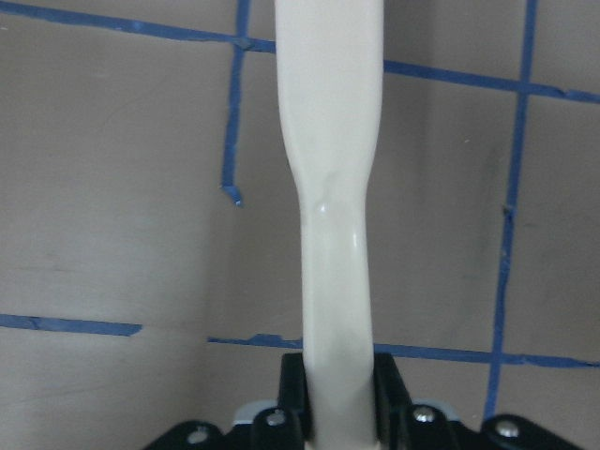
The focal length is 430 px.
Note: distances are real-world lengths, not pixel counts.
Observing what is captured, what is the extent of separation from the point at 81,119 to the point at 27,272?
12.6 centimetres

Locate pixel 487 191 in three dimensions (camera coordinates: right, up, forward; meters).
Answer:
(0.159, 0.030, 0.375)

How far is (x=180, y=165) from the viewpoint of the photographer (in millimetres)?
346

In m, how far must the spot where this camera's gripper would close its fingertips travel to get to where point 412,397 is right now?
0.251

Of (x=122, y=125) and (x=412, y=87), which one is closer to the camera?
(x=122, y=125)

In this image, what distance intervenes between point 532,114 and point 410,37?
0.416ft

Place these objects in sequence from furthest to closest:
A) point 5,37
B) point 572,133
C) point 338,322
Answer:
point 572,133 → point 5,37 → point 338,322

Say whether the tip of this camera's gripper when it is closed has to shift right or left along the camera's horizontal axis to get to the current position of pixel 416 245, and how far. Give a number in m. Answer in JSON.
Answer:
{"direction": "right", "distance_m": 0.085}

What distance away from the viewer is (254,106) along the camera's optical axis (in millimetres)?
350

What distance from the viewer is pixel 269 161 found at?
0.353m

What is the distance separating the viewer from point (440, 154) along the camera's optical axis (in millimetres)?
369

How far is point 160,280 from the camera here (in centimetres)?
34.9

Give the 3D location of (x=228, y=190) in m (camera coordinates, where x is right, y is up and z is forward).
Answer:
(-0.060, 0.029, 0.351)

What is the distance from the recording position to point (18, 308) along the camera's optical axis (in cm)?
33.8

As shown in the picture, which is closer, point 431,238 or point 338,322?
point 338,322

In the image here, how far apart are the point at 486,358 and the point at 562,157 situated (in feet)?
0.621

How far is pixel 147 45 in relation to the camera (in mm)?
338

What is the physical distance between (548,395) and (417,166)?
24.0 cm

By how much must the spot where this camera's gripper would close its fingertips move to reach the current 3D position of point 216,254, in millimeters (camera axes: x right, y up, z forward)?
(-82, 35, 192)

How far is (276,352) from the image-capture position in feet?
1.187

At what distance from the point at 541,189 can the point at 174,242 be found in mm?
316

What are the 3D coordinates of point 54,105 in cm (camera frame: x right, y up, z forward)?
(-19.0, 9.3, 33.3)

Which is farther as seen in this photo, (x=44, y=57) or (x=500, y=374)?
(x=500, y=374)

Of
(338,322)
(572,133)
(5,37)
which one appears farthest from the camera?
(572,133)

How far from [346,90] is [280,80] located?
0.080 ft

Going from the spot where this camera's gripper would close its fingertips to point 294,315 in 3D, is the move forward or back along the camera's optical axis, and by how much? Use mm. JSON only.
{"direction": "forward", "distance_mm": 202}

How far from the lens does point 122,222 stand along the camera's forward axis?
34.3 cm
